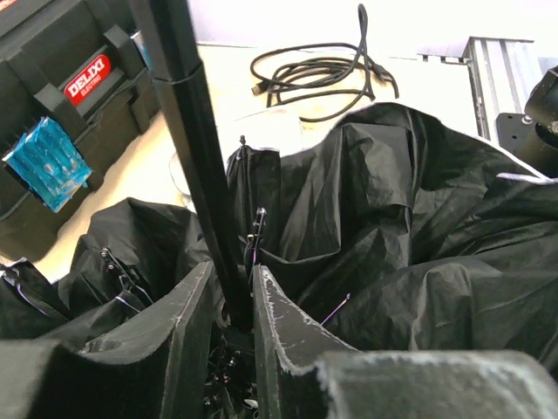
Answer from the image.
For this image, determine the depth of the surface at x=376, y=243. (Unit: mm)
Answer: About 254 mm.
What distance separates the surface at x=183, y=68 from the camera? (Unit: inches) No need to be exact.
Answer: About 3 in.
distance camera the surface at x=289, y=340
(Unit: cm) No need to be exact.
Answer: About 8 cm.
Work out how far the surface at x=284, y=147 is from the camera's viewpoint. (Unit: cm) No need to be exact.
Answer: About 51 cm.
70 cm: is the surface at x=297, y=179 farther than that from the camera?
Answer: No.
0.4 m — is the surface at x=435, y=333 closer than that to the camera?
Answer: Yes.
